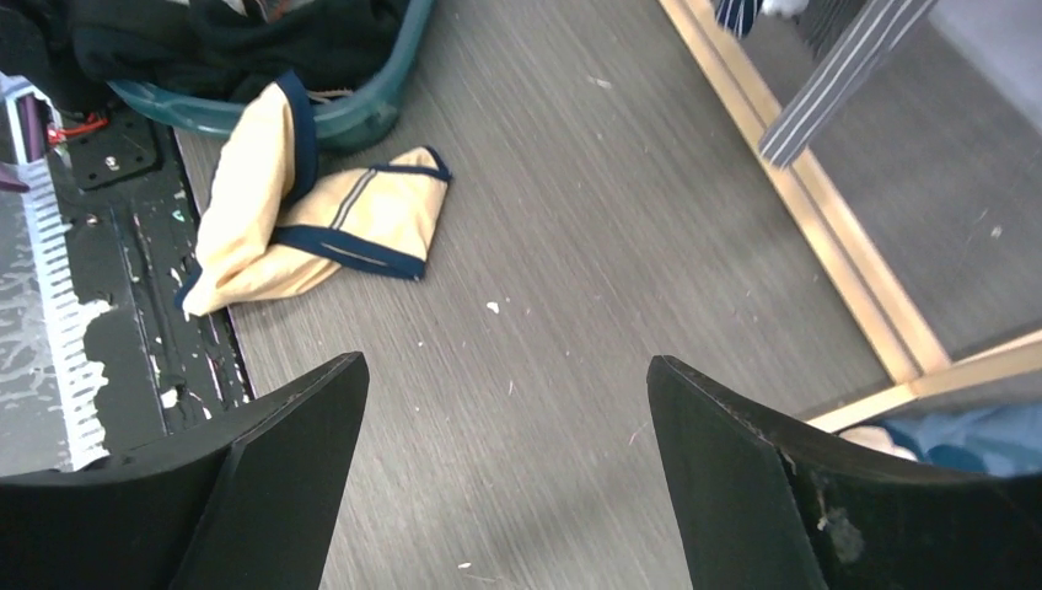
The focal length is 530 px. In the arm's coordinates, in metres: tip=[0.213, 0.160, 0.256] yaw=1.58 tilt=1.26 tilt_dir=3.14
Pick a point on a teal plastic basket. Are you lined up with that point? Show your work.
Teal plastic basket: at (356, 119)
Spot straight below the gripper: (503, 457)
Offset right in the image ≈ -0.109 m
Offset up in the image ≈ 0.235 m
Image right, in the arm's axes = (cos(yaw), sin(yaw)) = (cos(1.58), sin(1.58)) = (-0.009, 1.000)
Image up, in the arm's axes = (-sin(yaw), cos(yaw)) = (-1.000, -0.009)
Move = offset right × image right + offset up × image up = -0.109 × (-0.009, 1.000) + 0.235 × (-1.000, -0.009) = (-0.234, -0.111) m
Target = tip + move = (0.213, 0.160) + (-0.234, -0.111) = (-0.021, 0.049) m
Length of the move = √((-0.234)² + (-0.111)²) = 0.259 m
Lined up (within 0.02 m)? 0.259 ≥ 0.02, so no
